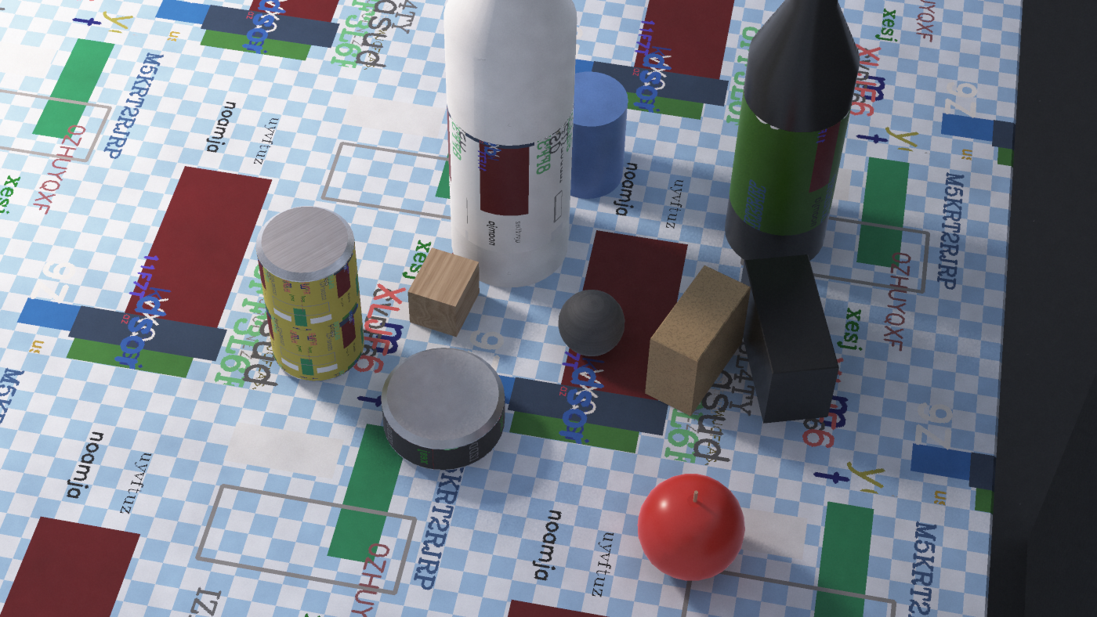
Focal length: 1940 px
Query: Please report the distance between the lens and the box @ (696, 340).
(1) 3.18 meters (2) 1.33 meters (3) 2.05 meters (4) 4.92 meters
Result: (2)
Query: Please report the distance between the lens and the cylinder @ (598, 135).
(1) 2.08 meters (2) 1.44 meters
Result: (2)
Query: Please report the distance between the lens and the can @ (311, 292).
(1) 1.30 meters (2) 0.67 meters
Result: (1)
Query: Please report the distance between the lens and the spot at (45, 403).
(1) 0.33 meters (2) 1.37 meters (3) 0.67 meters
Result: (2)
